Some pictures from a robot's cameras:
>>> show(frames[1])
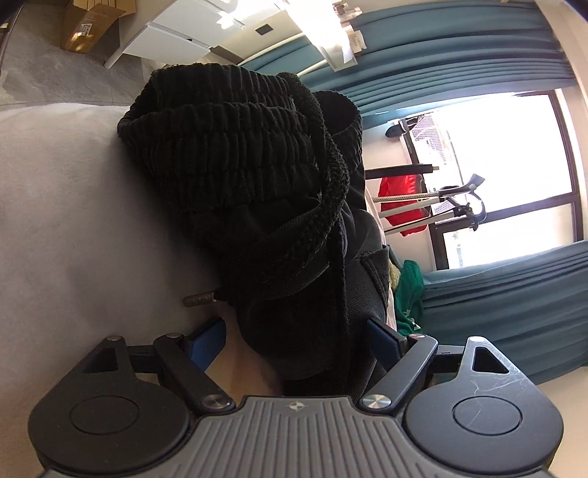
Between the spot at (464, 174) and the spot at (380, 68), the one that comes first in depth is the spot at (380, 68).
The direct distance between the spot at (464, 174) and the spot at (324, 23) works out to 145 cm.
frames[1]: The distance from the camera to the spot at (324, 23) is 94 cm.
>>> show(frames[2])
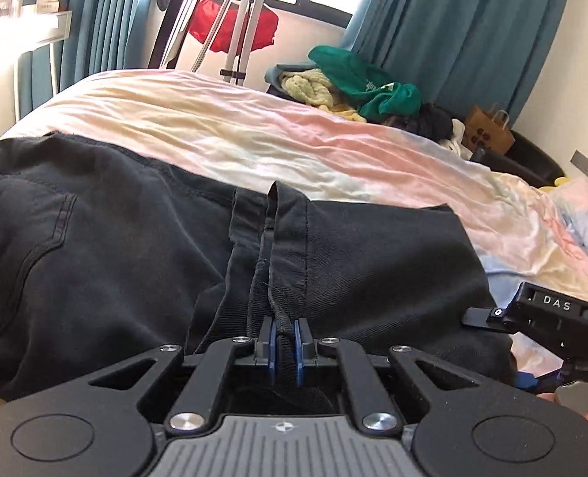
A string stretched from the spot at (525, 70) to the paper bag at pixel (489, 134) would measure 70 cm.
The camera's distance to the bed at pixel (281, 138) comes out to 54 cm.
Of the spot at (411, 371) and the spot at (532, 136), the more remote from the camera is the spot at (532, 136).
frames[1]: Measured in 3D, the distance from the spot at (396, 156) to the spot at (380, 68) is 64 cm.
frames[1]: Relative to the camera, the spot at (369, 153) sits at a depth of 177 cm.
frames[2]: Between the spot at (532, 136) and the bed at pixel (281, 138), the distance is 204 cm.
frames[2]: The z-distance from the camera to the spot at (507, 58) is 155 cm.
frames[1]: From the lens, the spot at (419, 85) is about 141 cm away.
